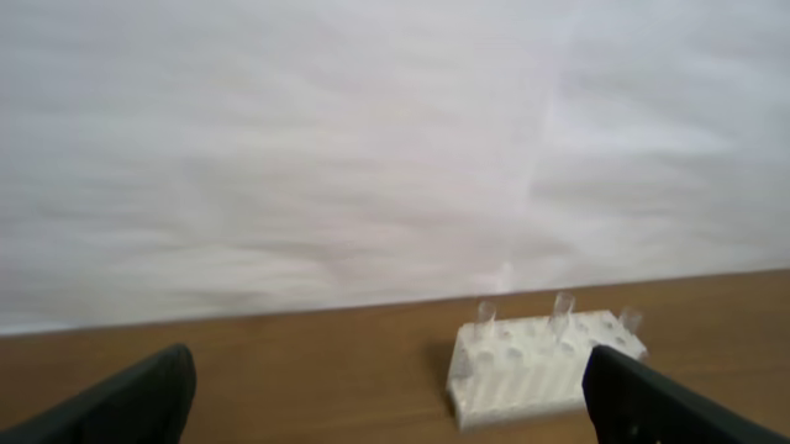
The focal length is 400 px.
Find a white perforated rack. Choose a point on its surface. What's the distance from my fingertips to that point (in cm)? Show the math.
Where the fingertips would meet: pixel (388, 370), depth ≈ 9.7 cm
White perforated rack: pixel (516, 368), depth ≈ 37.1 cm
Forward = object depth - fingertip depth = 37.1 - 9.7 = 27.4 cm
Right of the fingertips ≈ 12.0 cm
Down from the fingertips ≈ 9.9 cm
Straight-line distance = √(forward² + right² + down²) = √(27.4² + 12.0² + 9.9²) = 31.5 cm
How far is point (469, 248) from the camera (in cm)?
53.8
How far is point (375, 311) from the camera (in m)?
0.548
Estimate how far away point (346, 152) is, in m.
0.436
